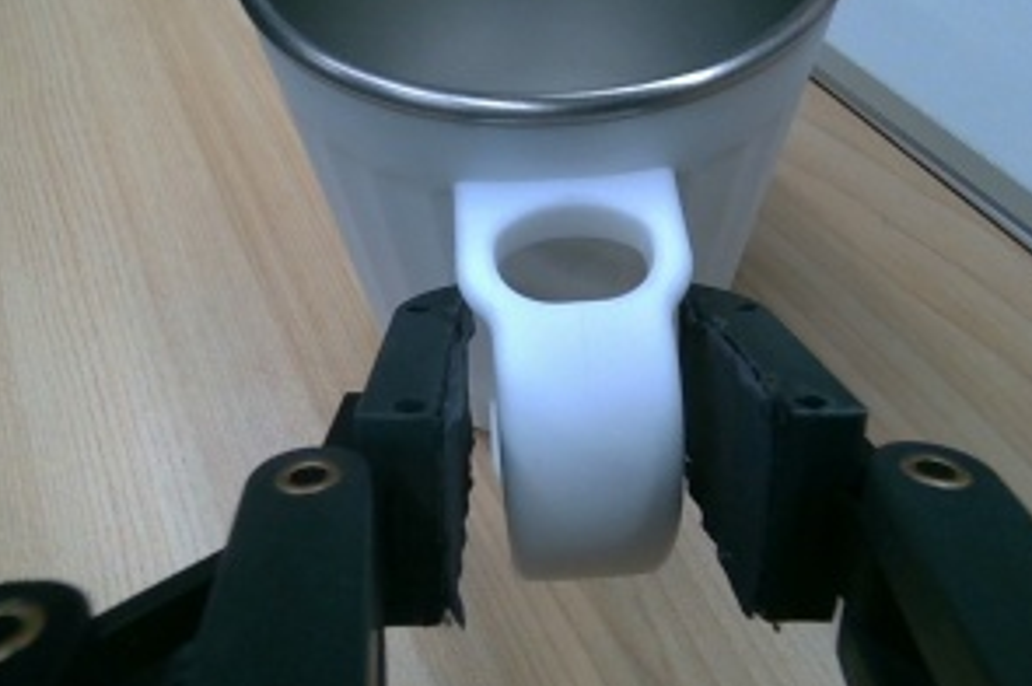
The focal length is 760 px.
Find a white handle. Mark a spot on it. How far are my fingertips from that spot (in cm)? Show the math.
Where the fingertips would meet: at (569, 334), depth ≈ 11.2 cm
White handle: at (585, 425), depth ≈ 7.0 cm
Ahead = object depth - fingertip depth = 7.0 - 11.2 = -4.2 cm
Right of the fingertips ≈ -0.2 cm
Down from the fingertips ≈ 0.6 cm
Total distance = √(ahead² + right² + down²) = √((-4.2)² + (-0.2)² + 0.6²) = 4.2 cm
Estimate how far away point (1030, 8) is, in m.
0.223
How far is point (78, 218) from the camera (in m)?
0.215
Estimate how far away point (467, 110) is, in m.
0.086
